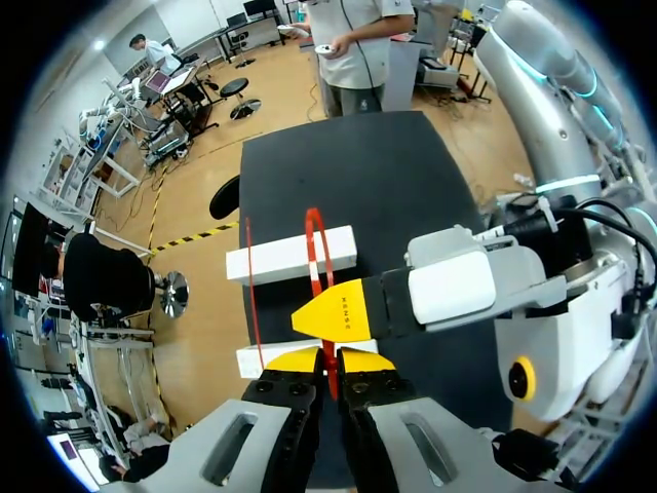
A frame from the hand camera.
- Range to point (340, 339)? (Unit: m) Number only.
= 0.090
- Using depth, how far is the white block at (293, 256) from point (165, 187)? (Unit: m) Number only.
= 2.214
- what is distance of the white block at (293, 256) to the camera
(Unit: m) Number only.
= 0.425
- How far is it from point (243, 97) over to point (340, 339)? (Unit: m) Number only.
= 2.887
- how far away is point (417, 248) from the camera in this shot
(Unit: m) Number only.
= 0.089
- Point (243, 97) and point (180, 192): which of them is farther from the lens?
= point (243, 97)
